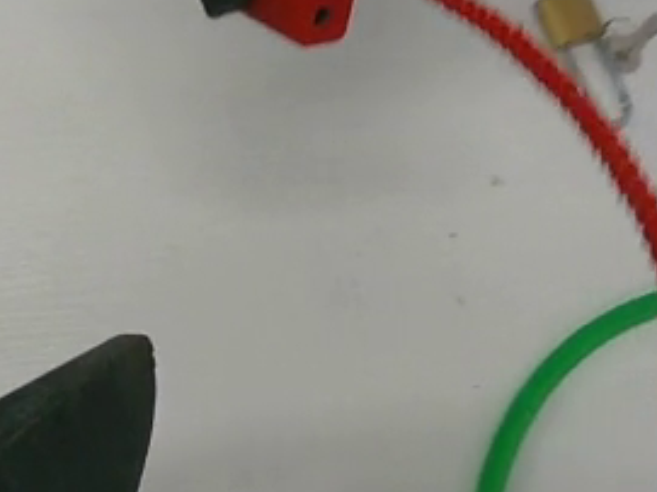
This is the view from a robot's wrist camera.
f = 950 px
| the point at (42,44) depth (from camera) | 40.9cm |
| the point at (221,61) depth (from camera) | 42.3cm |
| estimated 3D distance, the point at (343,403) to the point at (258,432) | 3.6cm |
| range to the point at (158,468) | 36.6cm |
